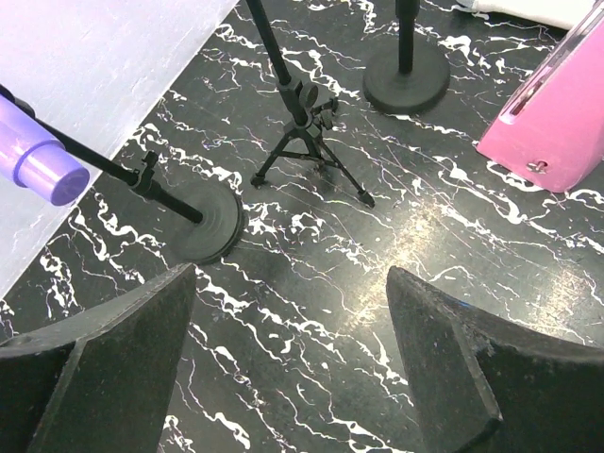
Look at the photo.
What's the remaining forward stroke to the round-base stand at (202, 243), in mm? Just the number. 208
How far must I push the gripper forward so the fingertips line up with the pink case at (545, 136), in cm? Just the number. 21
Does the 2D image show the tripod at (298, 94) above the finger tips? Yes
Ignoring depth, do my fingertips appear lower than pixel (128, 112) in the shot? Yes
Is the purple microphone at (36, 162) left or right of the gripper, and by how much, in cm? left: 13
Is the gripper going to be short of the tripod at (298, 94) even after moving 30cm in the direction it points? No
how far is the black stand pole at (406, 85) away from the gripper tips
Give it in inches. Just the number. 16
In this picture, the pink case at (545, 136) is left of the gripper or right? right
